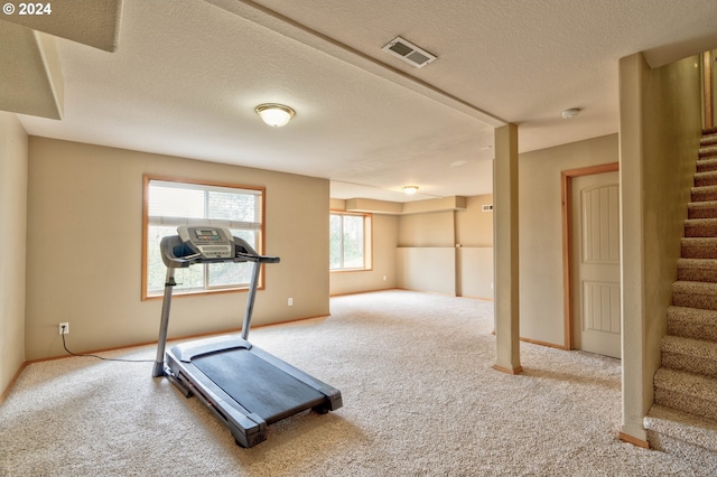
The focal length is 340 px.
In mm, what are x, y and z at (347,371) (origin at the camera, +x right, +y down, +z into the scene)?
(-99, 1233, 3119)

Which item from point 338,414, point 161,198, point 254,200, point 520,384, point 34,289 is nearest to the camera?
point 338,414

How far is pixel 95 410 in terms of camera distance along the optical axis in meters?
2.38

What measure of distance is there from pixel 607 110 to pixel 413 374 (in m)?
2.79

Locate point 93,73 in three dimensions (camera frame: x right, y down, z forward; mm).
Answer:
(-1708, -1065, 2164)

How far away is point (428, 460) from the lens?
182cm

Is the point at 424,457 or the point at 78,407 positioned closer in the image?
the point at 424,457

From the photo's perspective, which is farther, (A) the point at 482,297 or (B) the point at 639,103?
(A) the point at 482,297

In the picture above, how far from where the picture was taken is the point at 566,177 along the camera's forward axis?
3.73 meters

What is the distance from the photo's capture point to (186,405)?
2451 mm

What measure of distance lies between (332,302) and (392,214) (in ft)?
10.6

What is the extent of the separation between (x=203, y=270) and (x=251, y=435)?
3023mm

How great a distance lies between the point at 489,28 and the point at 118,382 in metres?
3.73

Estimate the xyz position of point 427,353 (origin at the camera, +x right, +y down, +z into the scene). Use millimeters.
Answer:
(741, 1235, 3611)

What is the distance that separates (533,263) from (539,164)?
117cm

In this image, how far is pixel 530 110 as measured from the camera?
2.81 m

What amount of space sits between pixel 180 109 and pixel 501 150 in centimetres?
281

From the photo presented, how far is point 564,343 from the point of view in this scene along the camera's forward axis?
12.3 feet

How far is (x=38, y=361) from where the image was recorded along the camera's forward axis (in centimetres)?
334

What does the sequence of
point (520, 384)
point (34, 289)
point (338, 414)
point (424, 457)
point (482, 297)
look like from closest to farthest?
1. point (424, 457)
2. point (338, 414)
3. point (520, 384)
4. point (34, 289)
5. point (482, 297)

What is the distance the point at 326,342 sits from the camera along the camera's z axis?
13.3ft

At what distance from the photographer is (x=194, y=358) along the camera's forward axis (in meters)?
2.94

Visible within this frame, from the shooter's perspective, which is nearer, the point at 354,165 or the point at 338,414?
the point at 338,414
